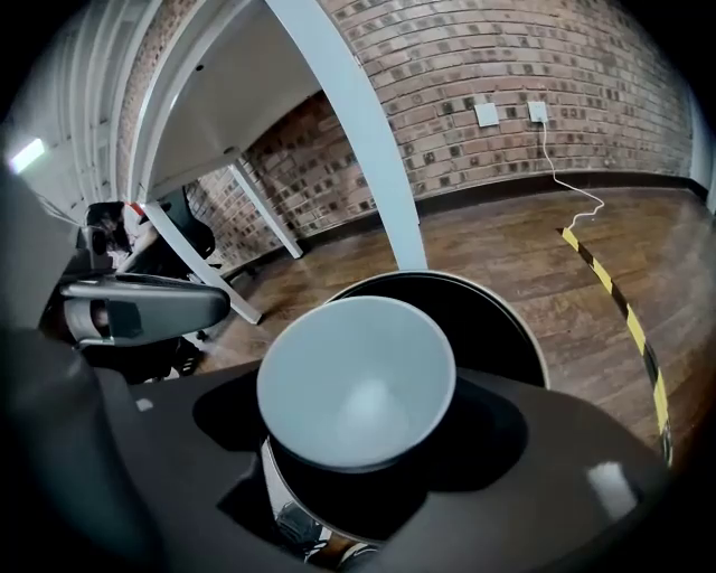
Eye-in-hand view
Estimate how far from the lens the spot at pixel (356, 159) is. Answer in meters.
That's 0.588 m.
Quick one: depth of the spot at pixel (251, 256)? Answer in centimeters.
Maybe 112.4 cm.
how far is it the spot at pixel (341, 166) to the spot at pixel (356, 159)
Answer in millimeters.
68 mm or so.
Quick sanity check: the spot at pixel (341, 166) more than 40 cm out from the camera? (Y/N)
Y
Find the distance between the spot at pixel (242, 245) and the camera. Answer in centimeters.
Roughly 106.3 cm from the viewpoint.
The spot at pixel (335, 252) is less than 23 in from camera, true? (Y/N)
N
